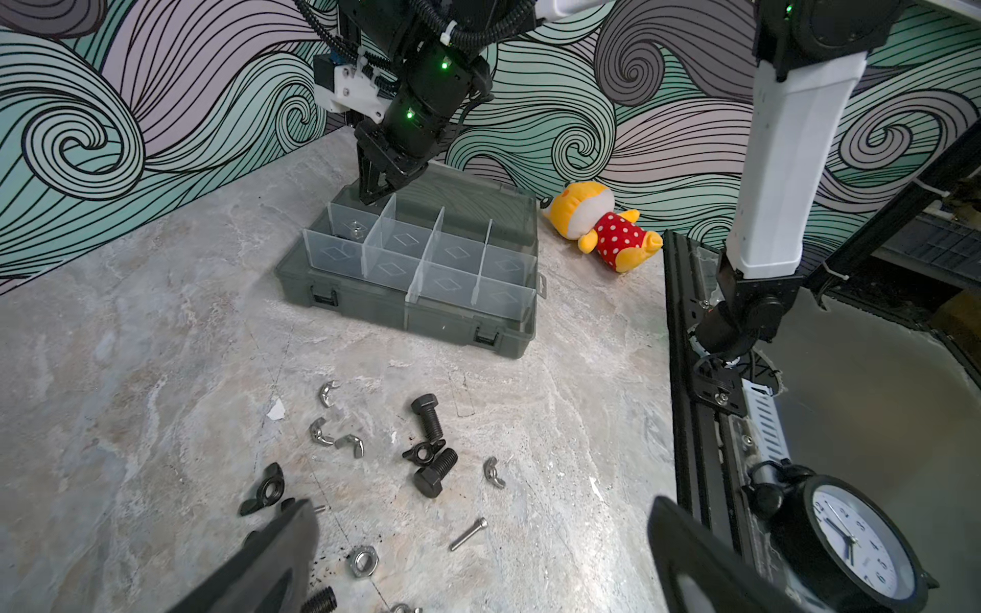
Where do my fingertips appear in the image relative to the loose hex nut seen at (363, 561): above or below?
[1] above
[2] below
1
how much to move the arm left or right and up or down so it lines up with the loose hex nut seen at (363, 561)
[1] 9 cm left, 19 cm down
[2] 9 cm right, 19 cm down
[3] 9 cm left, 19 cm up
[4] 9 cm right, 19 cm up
1
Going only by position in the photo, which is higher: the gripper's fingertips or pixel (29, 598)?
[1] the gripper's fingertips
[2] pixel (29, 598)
1
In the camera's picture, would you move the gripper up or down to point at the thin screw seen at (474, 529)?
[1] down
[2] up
1
